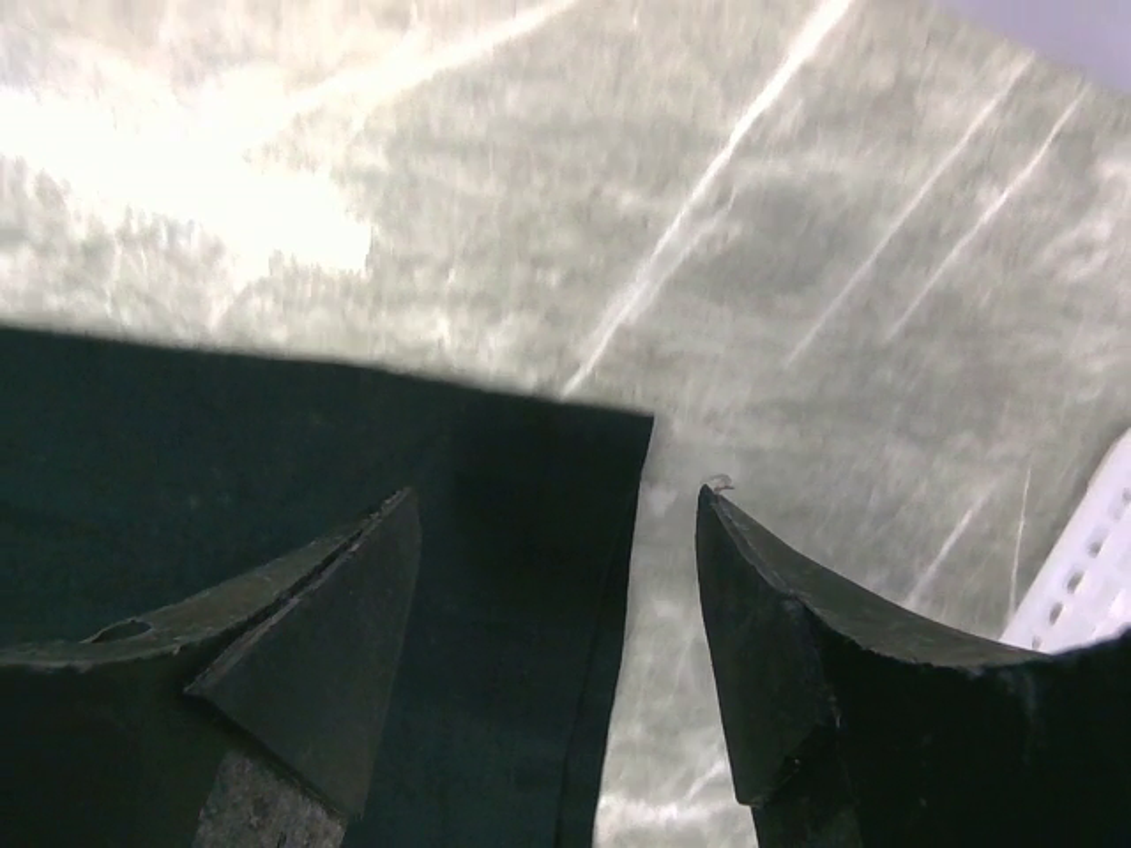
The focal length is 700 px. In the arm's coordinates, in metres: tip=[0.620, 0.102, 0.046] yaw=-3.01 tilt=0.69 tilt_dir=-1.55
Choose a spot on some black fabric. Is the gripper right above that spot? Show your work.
Black fabric: pixel (166, 469)
Where the gripper would land: (549, 475)
Gap right in the image ≈ -0.091 m
Gap up in the image ≈ 0.003 m
Image right, in the arm's axes = (cos(yaw), sin(yaw)) = (cos(-3.01), sin(-3.01)) = (-0.991, -0.131)
Image up, in the arm's axes = (-sin(yaw), cos(yaw)) = (0.131, -0.991)
Move = gap right × image right + gap up × image up = -0.091 × (-0.991, -0.131) + 0.003 × (0.131, -0.991) = (0.091, 0.009) m
Target = tip + move = (0.620, 0.102) + (0.091, 0.009) = (0.711, 0.111) m
Distance to move = √(0.091² + 0.009²) = 0.091 m
Lined up (within 0.02 m)? 0.091 ≥ 0.02, so no
